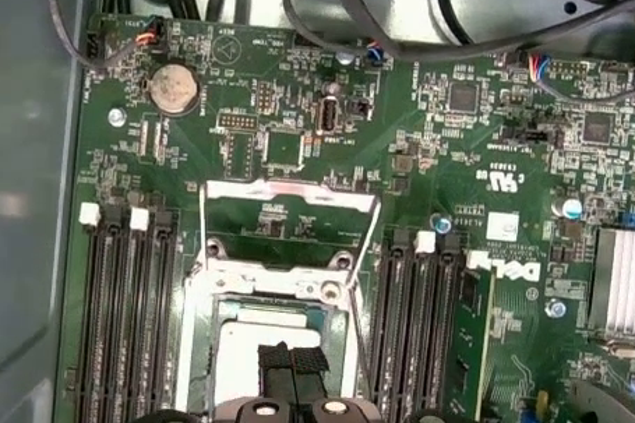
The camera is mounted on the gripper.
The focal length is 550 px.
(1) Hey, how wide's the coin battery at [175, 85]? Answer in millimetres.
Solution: approx. 22 millimetres
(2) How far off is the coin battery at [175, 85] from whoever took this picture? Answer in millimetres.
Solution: approx. 231 millimetres
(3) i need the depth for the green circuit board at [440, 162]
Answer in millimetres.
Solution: approx. 235 millimetres
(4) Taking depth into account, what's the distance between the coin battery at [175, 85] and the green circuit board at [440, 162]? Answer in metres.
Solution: approx. 0.117 metres
